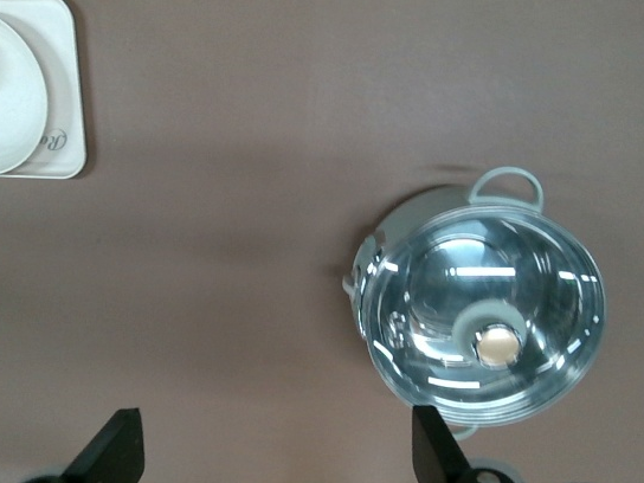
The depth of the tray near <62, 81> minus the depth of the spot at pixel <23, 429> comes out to -0.14 m.
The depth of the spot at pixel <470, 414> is 0.50 m.
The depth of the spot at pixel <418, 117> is 0.55 m.
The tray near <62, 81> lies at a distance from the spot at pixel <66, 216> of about 0.17 m.
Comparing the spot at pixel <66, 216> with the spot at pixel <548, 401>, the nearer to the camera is the spot at pixel <548, 401>.
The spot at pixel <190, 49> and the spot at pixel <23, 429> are 0.64 m apart.
